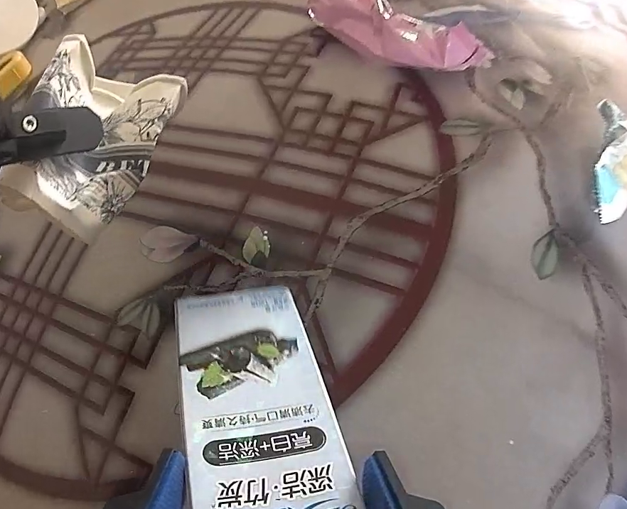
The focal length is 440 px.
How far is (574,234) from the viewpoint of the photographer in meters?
0.22

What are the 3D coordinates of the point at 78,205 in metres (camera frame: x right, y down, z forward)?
(-0.083, -0.021, 0.141)

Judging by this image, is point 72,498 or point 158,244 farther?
point 158,244

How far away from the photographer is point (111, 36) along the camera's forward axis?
1.244 ft

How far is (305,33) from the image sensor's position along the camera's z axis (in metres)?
0.33

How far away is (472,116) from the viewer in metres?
0.27

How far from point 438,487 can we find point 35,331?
0.24 metres

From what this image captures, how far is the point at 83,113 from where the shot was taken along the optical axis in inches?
5.53

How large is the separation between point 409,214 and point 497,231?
0.160 feet

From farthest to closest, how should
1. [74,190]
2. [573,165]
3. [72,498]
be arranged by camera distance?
[573,165] > [72,498] > [74,190]

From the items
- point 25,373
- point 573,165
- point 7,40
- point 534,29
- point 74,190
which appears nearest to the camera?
point 74,190

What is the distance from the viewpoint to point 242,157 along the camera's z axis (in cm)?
26.3

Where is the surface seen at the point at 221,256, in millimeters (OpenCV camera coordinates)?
(-49, 0, 230)

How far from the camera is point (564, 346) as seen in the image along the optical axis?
0.19 meters

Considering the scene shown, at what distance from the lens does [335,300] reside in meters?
0.21

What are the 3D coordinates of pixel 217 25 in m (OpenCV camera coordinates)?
(-0.078, -0.213, 0.352)

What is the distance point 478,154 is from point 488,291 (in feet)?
0.30

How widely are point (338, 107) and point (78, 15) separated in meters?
0.40

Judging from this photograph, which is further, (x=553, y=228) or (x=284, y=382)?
(x=553, y=228)

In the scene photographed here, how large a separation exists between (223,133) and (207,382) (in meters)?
0.18

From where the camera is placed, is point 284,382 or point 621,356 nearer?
point 284,382

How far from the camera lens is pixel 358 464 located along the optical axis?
0.565ft

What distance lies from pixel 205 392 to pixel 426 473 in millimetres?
103
